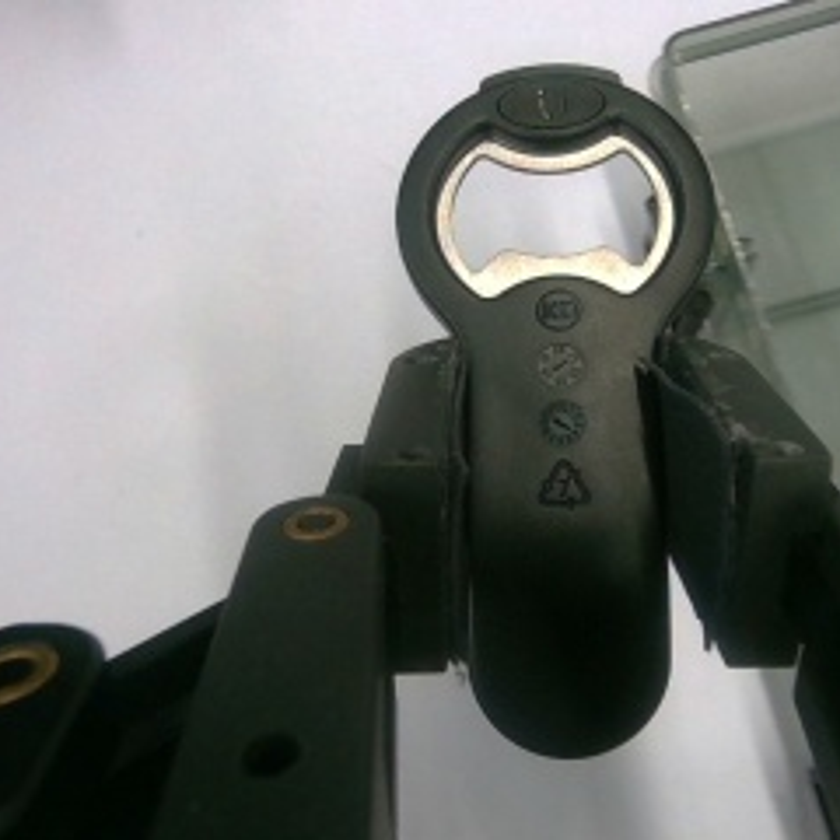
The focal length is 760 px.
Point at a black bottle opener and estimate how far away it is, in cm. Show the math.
Pixel: (554, 320)
Edge pixels: (532, 72), (637, 728)
Size in pixels = √((637 − 532)² + (728 − 72)²) = 664 px
Real size ≈ 8.3 cm
Depth = focal length × real size / size in pixels = 760 × 8.3 / 664 = 9.5 cm
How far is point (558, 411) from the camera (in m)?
0.087
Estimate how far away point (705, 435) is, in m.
0.078
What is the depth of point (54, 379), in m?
0.198
